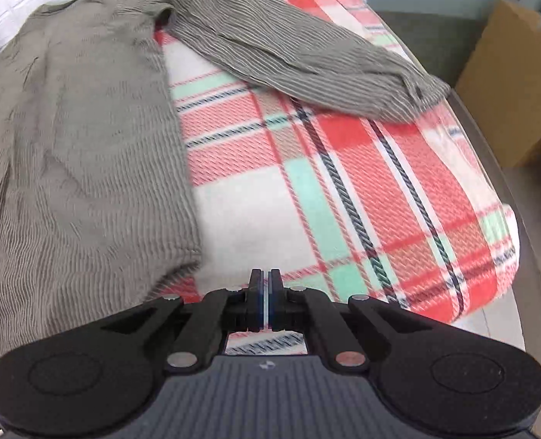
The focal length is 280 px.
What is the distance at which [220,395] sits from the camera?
0.050 m

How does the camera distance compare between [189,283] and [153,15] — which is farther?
[153,15]

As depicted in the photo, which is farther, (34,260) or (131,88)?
(131,88)

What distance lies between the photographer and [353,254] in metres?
0.177

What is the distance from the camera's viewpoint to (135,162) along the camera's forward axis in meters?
0.212

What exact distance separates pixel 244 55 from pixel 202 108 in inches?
2.90

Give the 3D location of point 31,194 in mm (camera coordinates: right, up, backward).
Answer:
(-234, 24, -211)

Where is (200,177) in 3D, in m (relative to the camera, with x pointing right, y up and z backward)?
(-0.051, 0.030, -0.205)

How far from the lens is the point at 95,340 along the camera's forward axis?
6.1 centimetres

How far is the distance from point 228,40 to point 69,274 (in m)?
0.269

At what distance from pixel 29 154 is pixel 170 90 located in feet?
0.585

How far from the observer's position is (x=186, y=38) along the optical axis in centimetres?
26.9

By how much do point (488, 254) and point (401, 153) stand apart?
0.102 m

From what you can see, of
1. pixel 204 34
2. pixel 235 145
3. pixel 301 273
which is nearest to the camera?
pixel 301 273

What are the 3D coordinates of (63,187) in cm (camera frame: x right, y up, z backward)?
(-18.5, 2.9, -21.0)

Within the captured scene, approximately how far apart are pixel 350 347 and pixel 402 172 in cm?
16.1

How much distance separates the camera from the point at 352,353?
6.3 centimetres

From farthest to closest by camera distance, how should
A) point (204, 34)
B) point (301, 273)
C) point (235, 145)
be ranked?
point (204, 34)
point (235, 145)
point (301, 273)

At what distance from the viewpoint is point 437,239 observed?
0.174 m

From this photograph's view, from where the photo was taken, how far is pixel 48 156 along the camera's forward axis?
0.225 m

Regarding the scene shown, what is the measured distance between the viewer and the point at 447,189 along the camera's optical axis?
7.26 inches

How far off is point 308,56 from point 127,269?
23.5 centimetres

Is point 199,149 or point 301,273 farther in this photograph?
point 199,149
